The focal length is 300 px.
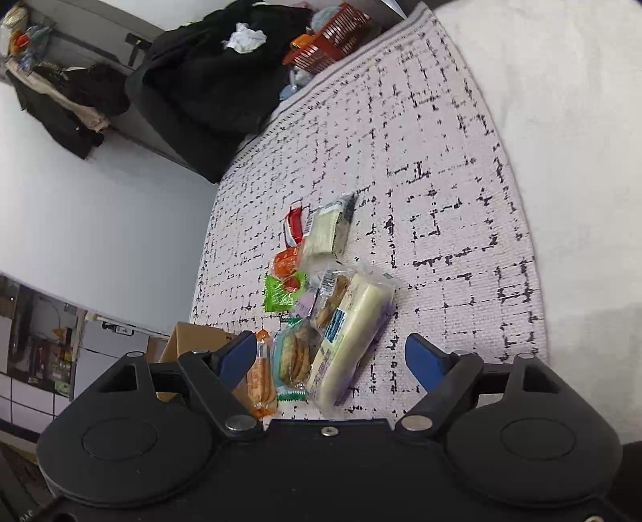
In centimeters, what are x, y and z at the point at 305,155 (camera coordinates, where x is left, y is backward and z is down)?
(3.7, -41.9, -16.0)

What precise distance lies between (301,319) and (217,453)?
0.23 meters

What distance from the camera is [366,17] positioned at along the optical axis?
46.1 cm

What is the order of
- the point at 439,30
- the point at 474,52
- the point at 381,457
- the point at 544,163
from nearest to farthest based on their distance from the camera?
the point at 381,457 < the point at 544,163 < the point at 474,52 < the point at 439,30

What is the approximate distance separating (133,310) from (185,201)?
64.5cm

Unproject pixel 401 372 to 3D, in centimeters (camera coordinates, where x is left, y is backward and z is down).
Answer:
(-5.3, -20.7, 7.9)

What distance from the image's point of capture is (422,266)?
0.22m

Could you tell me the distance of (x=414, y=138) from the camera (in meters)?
0.27

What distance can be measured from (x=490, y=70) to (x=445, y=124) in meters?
0.09

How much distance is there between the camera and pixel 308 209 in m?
0.37

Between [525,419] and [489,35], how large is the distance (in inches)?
14.72

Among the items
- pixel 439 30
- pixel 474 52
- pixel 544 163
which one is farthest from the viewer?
pixel 439 30

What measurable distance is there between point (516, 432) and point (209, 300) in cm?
54.8

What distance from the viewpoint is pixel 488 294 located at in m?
0.18

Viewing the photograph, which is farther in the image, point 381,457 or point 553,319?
point 553,319

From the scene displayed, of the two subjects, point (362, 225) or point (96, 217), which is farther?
point (96, 217)

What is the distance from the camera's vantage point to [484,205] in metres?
0.20

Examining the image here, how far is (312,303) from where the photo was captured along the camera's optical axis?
281 millimetres

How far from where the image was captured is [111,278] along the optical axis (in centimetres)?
114.1

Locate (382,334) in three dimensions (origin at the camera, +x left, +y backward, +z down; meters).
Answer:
(-0.042, -0.230, 0.055)

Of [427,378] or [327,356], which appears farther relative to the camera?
[327,356]

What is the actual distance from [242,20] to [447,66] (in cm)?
57.6

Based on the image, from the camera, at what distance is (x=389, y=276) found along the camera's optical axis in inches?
8.96
